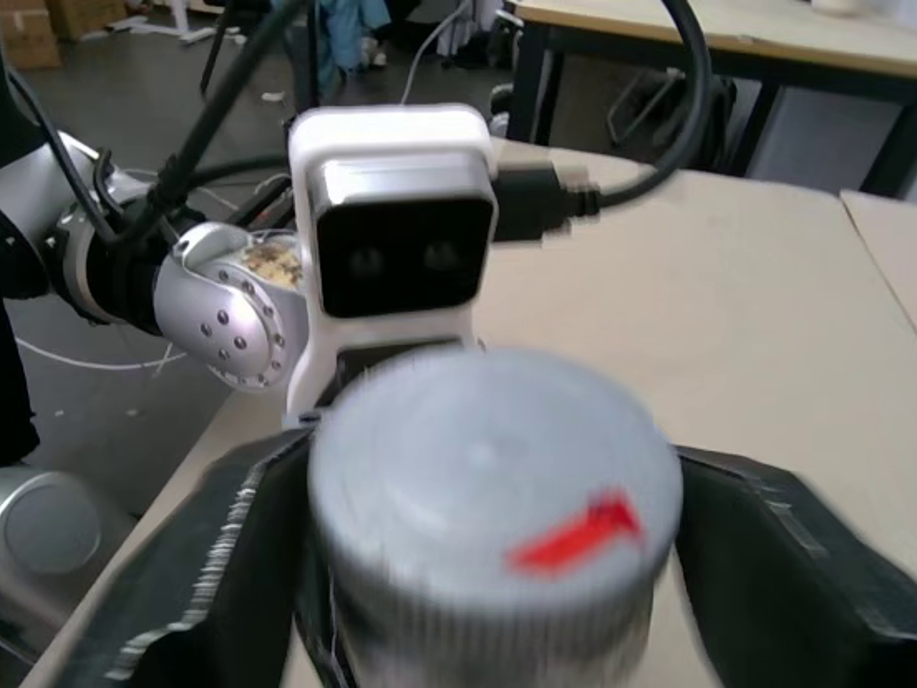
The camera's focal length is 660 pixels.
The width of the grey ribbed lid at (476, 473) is 5 centimeters.
